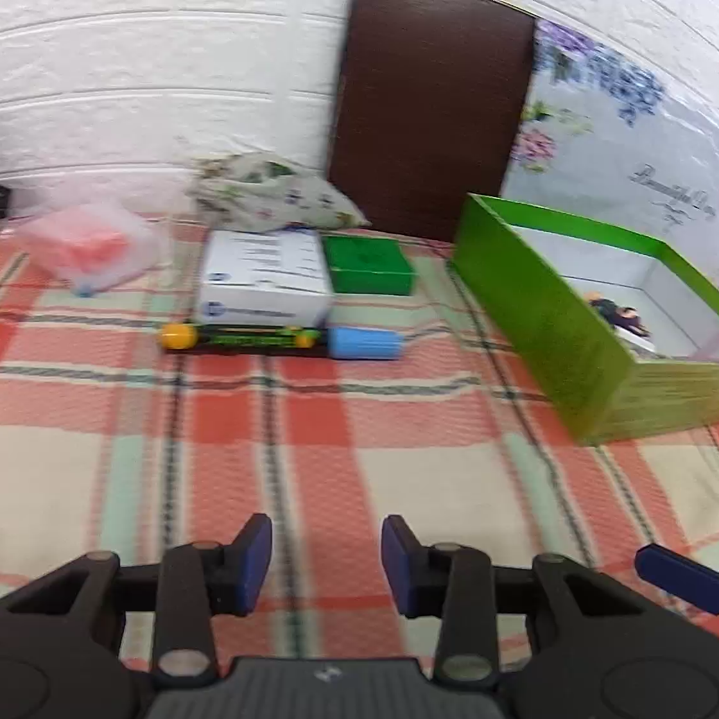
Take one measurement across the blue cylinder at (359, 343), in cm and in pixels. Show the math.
Real size ≈ 4.4 cm
Endpoints: (327, 342), (403, 346)
Apparent size = √((403 − 327)² + (346 − 342)²) = 76 px
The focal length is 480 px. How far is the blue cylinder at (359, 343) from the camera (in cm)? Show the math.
Depth = focal length × real size / apparent size = 480 × 4.4 / 76 = 27.8 cm
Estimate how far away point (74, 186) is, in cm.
37.2
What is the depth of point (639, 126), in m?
0.342
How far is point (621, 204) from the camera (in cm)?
40.6
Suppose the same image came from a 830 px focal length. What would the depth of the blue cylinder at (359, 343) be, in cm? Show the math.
Depth = focal length × real size / apparent size = 830 × 4.4 / 76 = 48.1 cm
